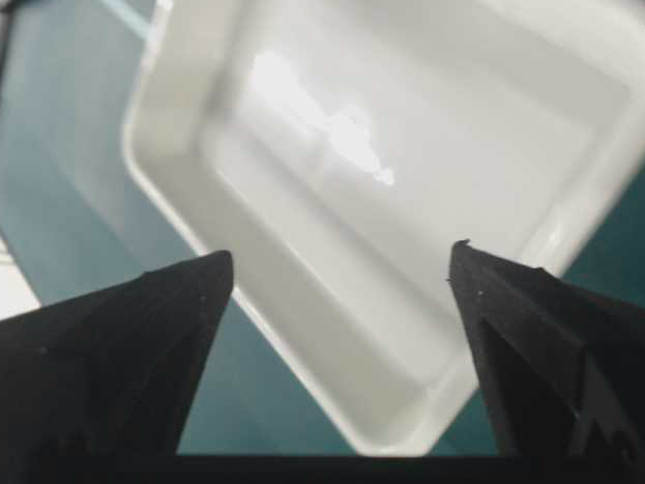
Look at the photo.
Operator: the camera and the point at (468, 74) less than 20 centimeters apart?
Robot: no
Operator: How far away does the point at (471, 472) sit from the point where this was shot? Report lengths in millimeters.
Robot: about 71 millimeters
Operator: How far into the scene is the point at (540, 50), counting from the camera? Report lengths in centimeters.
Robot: about 27.8 centimeters
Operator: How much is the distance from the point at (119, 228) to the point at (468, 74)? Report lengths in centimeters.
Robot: about 30.6 centimeters
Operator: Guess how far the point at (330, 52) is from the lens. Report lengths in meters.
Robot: about 0.353 meters
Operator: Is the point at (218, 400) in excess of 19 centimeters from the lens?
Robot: yes
